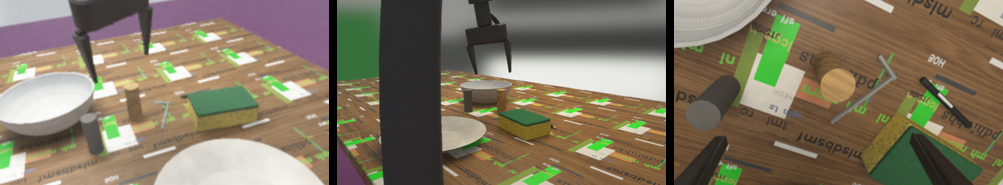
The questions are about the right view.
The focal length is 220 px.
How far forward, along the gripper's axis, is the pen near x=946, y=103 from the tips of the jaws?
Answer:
11.9 centimeters
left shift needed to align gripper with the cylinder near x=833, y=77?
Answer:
no
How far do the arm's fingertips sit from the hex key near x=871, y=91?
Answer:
13.5 centimeters
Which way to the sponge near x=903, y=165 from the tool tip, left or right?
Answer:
right
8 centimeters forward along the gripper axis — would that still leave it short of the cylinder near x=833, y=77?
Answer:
no
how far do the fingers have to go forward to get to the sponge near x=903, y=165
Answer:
7.7 centimeters
